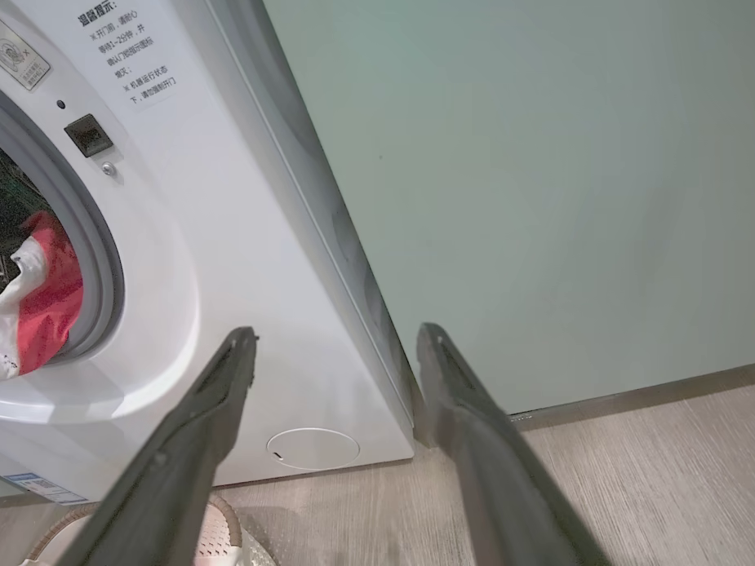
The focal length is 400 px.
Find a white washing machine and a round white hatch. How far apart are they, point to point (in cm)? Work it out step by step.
White washing machine: pixel (202, 265), depth ≈ 29.7 cm
Round white hatch: pixel (313, 447), depth ≈ 47.7 cm
Difference in the image plane ≈ 22.6 cm
Depth difference = 47.7 - 29.7 = 18.0 cm
Total distance = √(difference in the image plane² + depth difference²) = √(22.6² + 18.0²) = 28.9 cm
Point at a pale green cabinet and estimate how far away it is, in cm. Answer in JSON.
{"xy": [586, 183], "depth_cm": 25.5}
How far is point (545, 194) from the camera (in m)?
0.26
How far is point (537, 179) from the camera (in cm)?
25.3
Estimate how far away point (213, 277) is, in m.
0.30
